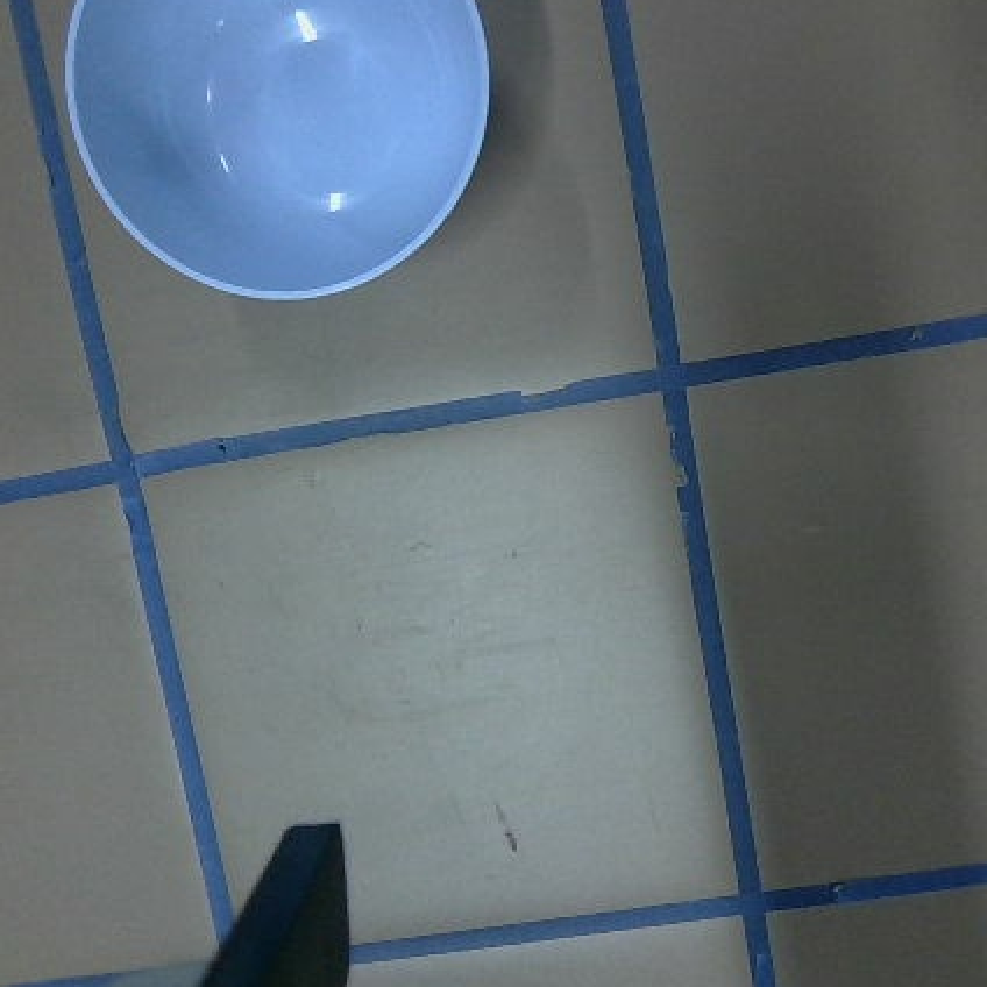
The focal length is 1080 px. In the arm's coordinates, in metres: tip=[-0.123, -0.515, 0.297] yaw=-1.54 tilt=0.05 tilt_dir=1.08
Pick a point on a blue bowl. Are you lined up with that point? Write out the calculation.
Blue bowl: at (280, 57)
Where the gripper would land: (649, 526)
Offset right in the image ~ -0.144 m
Offset up in the image ~ 0.197 m
Image right, in the arm's axes = (cos(yaw), sin(yaw)) = (cos(-1.54), sin(-1.54)) = (0.031, -1.000)
Image up, in the arm's axes = (-sin(yaw), cos(yaw)) = (1.000, 0.031)
Move = offset right * image right + offset up * image up = -0.144 * (0.031, -1.000) + 0.197 * (1.000, 0.031) = (0.193, 0.150) m
Target = tip + move = (-0.123, -0.515) + (0.193, 0.150) = (0.070, -0.365) m
Length of the move = sqrt(0.193**2 + 0.150**2) = 0.244 m
Lined up (within 0.02 m)? 0.244 >= 0.02, so no
